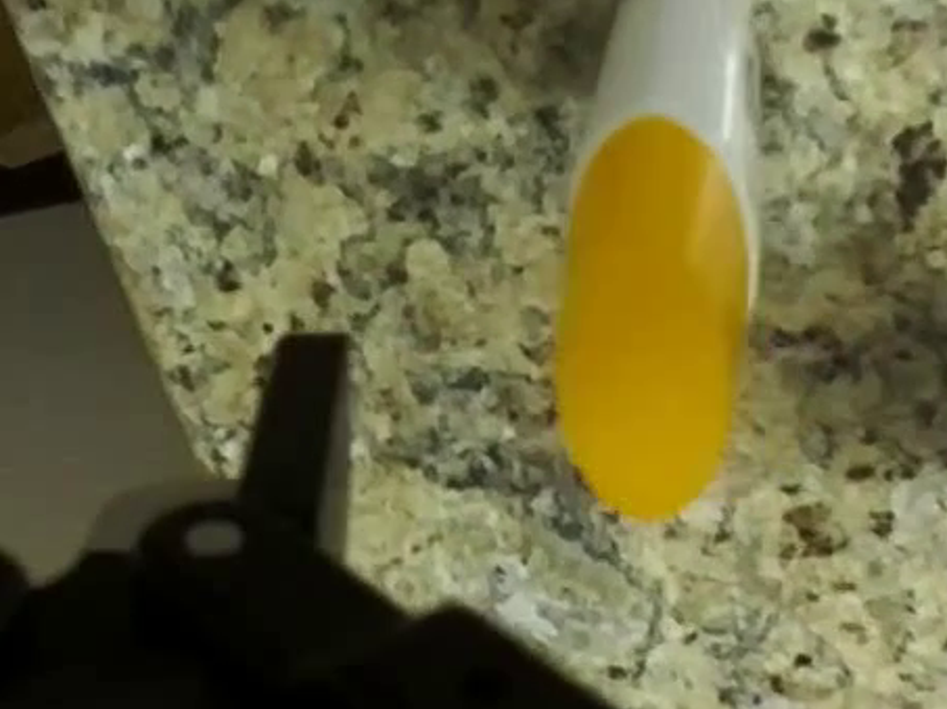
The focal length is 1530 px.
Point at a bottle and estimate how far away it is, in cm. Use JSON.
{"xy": [659, 262], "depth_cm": 16.3}
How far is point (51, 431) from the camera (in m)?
0.96
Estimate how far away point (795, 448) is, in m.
0.30
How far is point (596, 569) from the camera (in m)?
0.32
